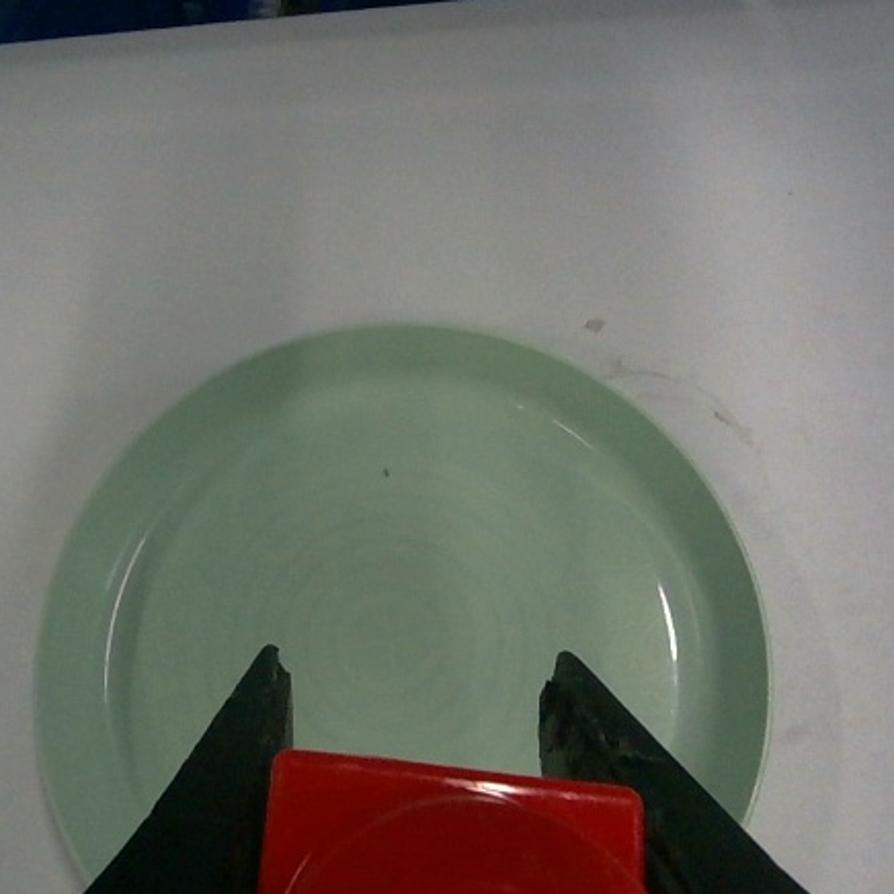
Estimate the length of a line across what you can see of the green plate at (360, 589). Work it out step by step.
Physical size ≈ 19.6 cm
Edge pixels: (43, 616), (742, 557)
Apparent size = sqrt((742 - 43)^2 + (616 - 557)^2) = 701 px
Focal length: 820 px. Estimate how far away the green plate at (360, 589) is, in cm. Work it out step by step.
Distance = focal length * physical size / apparent size = 820 * 19.6 / 701 = 22.9 cm
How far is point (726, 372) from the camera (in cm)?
25.3
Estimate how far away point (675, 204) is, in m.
0.29
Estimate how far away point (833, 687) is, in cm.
20.8
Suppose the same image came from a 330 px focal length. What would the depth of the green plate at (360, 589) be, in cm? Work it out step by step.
Distance = focal length * physical size / apparent size = 330 * 19.6 / 701 = 9.2 cm
